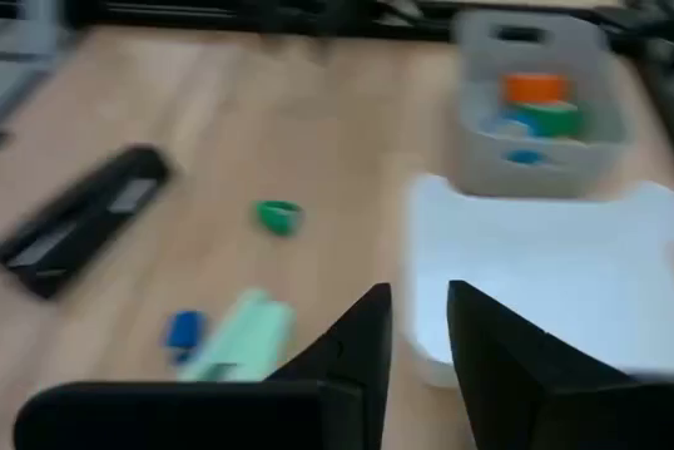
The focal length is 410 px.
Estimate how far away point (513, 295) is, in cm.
33.2
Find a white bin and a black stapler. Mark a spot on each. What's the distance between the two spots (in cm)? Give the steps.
White bin: at (568, 52), depth ≈ 43.7 cm
Black stapler: at (49, 248), depth ≈ 31.4 cm
Offset across the image ≈ 50.8 cm
Depth offset = 43.7 - 31.4 = 12.3 cm
Total distance = √(offset across the image² + depth offset²) = √(50.8² + 12.3²) = 52.3 cm
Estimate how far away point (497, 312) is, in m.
0.08
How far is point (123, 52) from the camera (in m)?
0.53
